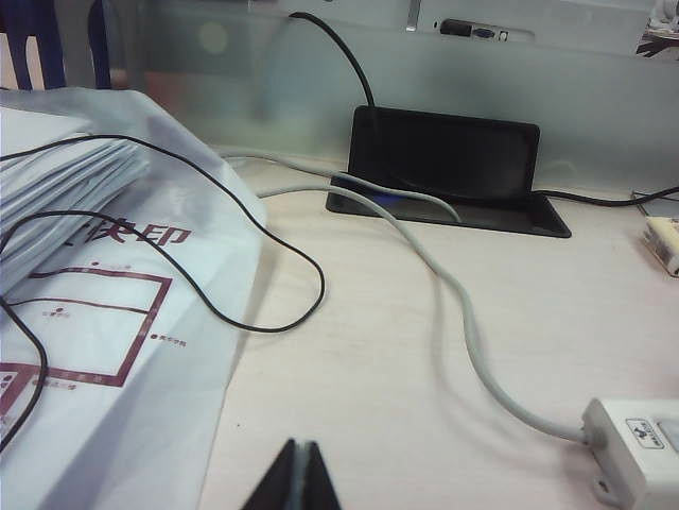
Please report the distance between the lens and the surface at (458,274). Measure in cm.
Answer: Close to 42.9 centimetres.
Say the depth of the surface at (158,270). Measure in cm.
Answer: 33.9 centimetres, roughly.
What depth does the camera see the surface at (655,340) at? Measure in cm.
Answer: 37.4 centimetres from the camera.
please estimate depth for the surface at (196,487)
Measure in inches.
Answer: It's roughly 9.4 inches from the lens.
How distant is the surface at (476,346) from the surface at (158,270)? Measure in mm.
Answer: They're about 233 millimetres apart.
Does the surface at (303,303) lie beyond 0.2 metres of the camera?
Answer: Yes.
